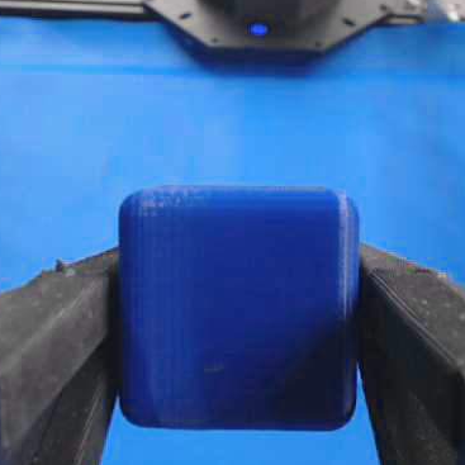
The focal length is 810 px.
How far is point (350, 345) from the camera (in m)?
0.14
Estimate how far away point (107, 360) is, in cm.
14.7
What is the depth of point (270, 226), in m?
0.14
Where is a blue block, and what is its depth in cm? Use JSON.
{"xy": [238, 307], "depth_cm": 14.0}
